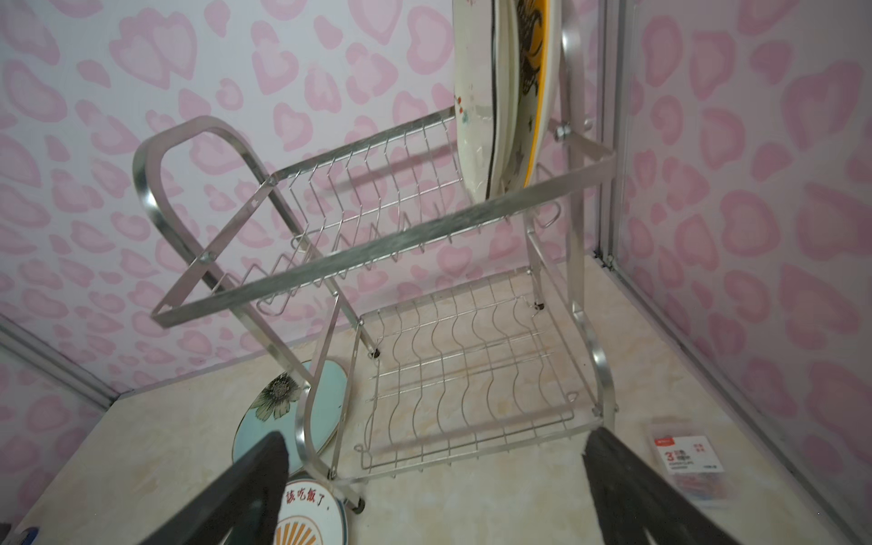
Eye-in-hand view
Operator: The small printed packet at (686, 456) closer than 15 centimeters to the fingertips?
[A] Yes
[B] No
Robot: B
